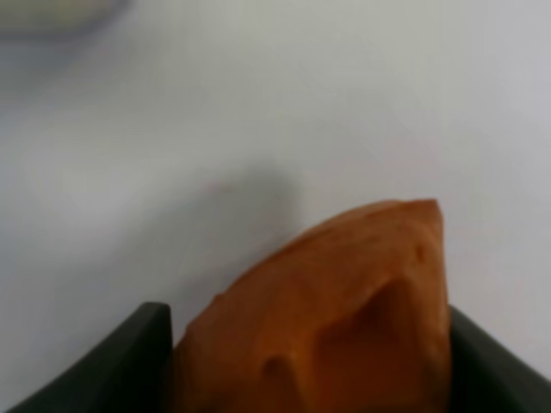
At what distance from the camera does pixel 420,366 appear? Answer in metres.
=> The estimated depth of pixel 420,366 from the camera is 0.087 m.
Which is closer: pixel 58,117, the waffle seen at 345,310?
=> In the depth comparison of pixel 58,117 and the waffle seen at 345,310, the closer one is the waffle seen at 345,310.
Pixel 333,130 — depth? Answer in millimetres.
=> The z-distance from the camera to pixel 333,130 is 130 mm.
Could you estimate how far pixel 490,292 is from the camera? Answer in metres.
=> Relative to the camera, pixel 490,292 sits at a depth of 0.140 m.
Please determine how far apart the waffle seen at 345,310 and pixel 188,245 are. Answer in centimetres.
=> The distance separating the waffle seen at 345,310 and pixel 188,245 is roughly 6.3 cm.
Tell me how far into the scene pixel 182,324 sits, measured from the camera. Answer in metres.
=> Pixel 182,324 appears at a camera distance of 0.142 m.
